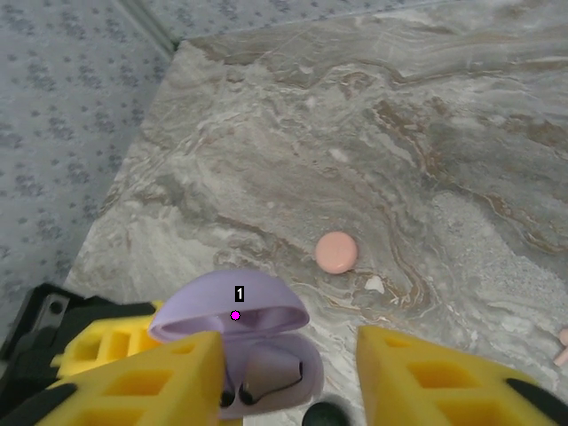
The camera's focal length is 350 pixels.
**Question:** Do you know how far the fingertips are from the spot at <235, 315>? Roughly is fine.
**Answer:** Approximately 2 cm.

